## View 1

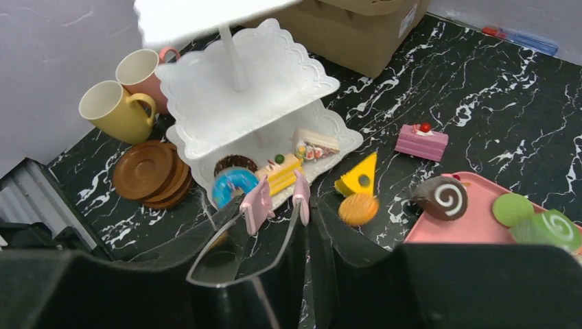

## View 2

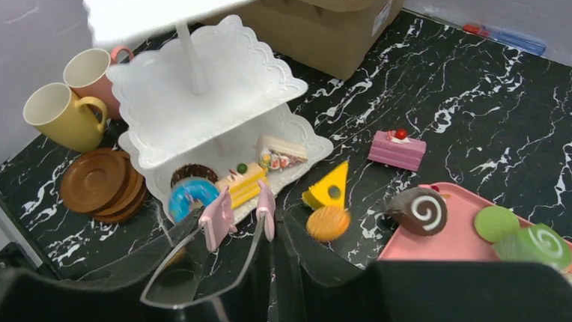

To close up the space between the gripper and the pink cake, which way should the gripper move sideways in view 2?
right
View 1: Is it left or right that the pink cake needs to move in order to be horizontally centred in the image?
left
